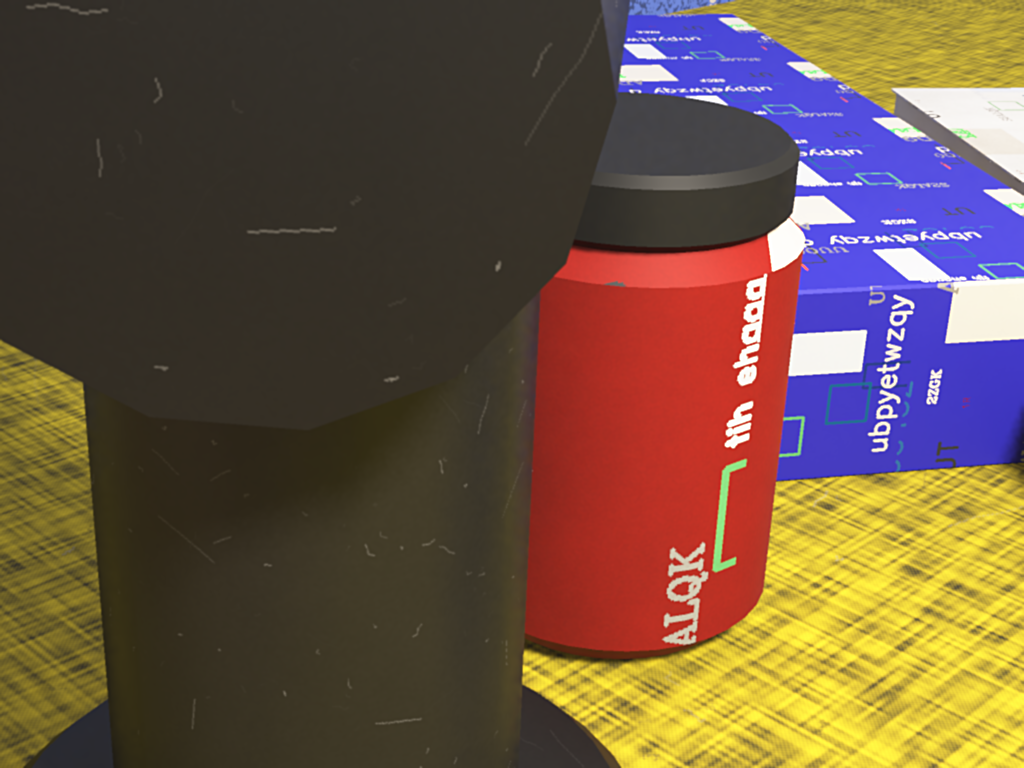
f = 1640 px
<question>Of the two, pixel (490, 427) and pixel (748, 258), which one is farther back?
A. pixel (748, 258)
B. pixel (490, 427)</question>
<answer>A</answer>
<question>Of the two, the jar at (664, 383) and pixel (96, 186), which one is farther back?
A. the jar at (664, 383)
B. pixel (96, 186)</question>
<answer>A</answer>
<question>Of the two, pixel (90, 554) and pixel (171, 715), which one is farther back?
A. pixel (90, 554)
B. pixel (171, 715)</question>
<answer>A</answer>
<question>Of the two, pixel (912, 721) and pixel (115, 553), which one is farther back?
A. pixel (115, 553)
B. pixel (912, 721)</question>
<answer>B</answer>
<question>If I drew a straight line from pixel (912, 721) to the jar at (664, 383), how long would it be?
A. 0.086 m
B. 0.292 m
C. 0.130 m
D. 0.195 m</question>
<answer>A</answer>
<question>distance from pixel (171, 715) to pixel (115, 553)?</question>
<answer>0.022 m</answer>
